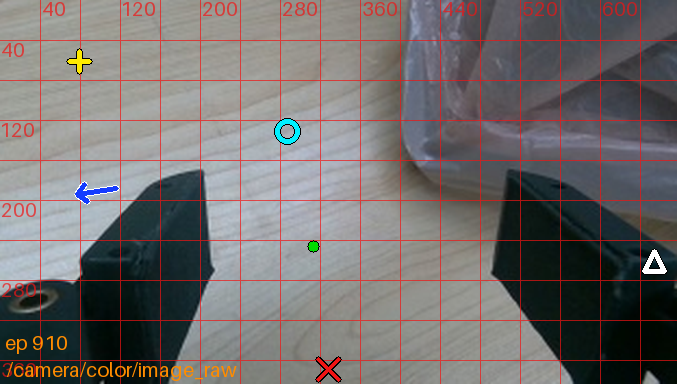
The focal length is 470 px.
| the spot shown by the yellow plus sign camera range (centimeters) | 21.3 |
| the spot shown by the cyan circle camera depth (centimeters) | 21.3 |
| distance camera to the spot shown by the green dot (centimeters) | 18.3 |
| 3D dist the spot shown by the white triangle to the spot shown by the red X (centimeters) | 11.2 |
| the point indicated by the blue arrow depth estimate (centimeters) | 17.7 |
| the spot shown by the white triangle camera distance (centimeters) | 7.2 |
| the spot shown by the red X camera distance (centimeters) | 15.9 |
